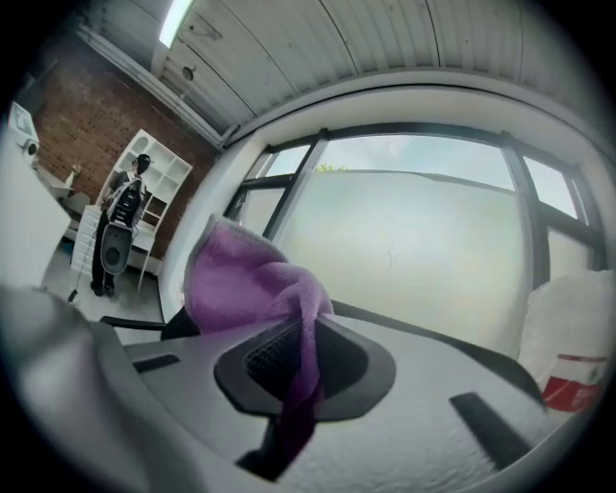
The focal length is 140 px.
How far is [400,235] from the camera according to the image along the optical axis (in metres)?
0.728

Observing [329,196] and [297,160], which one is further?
[297,160]

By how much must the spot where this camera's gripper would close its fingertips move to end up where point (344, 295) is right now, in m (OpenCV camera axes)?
(0.198, 0.237, 0.665)

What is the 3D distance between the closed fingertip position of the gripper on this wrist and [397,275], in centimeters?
73.5

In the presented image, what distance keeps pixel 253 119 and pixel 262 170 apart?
2.815 feet

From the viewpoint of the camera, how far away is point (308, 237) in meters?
1.031

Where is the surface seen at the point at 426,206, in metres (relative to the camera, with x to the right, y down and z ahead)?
(0.682, -0.214, 0.698)

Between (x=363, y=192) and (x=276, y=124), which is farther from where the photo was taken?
(x=276, y=124)

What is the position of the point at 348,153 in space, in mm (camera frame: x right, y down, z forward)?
(358, -821, 1182)

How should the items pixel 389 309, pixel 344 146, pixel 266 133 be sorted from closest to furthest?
pixel 389 309 → pixel 344 146 → pixel 266 133

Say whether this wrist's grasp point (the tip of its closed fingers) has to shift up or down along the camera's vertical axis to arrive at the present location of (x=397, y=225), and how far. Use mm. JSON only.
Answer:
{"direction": "up", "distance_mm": 153}

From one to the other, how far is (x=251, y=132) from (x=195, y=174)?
123.9cm

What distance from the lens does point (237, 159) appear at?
1589mm

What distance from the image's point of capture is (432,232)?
643 mm

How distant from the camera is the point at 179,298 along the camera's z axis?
1137 mm

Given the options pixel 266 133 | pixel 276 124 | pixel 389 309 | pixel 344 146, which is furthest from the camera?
pixel 266 133

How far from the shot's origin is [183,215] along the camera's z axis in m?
1.998

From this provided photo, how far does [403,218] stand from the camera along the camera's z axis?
0.750m

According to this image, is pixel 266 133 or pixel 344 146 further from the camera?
pixel 266 133

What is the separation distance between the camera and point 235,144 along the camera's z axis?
6.591 ft

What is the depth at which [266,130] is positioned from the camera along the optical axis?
159.5cm

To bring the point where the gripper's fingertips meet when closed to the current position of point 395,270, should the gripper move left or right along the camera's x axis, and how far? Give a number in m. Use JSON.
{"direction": "right", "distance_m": 0.451}

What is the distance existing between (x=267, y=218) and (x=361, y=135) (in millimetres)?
1237

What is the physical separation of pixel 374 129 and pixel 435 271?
4.235 feet

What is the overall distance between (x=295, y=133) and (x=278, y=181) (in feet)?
2.475

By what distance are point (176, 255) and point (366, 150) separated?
231.7cm

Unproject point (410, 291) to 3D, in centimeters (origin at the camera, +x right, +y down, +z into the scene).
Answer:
(49.8, 23.8, 61.4)
